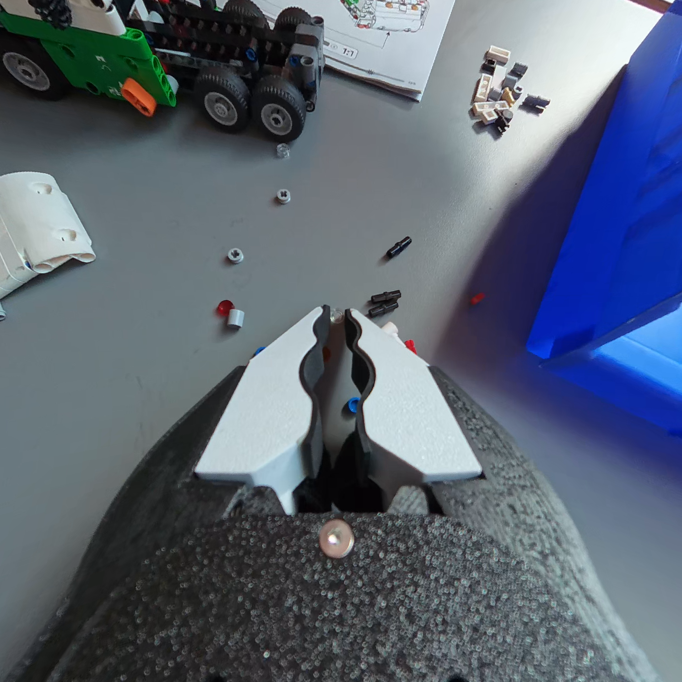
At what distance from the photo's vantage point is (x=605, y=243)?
0.420ft

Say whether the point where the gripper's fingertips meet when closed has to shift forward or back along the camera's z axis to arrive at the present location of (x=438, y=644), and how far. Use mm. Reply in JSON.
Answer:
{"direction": "back", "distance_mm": 113}

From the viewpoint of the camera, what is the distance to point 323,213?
0.170 metres

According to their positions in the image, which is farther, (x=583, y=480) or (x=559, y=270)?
(x=559, y=270)

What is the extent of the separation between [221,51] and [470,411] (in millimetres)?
220

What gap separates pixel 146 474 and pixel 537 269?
20.6cm

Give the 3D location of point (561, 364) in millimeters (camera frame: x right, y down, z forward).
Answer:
(90, 10, 117)

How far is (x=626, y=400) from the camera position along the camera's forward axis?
0.385 ft

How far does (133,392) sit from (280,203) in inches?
5.04

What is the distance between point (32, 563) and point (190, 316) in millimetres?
119

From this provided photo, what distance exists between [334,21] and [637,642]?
1.297 feet

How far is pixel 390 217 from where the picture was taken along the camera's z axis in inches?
6.80

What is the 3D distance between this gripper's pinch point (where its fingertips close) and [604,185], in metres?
0.164

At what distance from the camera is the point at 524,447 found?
0.144m

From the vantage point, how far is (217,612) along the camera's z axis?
0.042 m

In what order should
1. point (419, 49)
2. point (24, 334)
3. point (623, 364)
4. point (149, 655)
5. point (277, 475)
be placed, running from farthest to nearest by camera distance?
point (419, 49), point (24, 334), point (623, 364), point (277, 475), point (149, 655)

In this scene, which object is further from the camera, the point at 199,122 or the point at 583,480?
the point at 199,122

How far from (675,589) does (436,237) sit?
20.6cm

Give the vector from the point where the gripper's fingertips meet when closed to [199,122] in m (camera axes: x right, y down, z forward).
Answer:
(-0.088, -0.122, 0.028)

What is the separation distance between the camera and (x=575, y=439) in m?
0.147

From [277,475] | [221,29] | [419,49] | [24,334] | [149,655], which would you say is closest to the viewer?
[149,655]

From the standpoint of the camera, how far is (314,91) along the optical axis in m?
0.168

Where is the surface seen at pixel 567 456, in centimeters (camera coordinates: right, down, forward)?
(11.4, 5.8, 14.4)

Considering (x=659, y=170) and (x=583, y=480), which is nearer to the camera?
(x=659, y=170)

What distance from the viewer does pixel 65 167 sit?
0.165m

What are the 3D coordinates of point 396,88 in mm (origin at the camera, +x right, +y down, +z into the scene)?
(38, -174, 197)

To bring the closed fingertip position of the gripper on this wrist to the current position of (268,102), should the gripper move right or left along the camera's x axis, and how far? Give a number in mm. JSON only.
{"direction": "left", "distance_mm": 39}
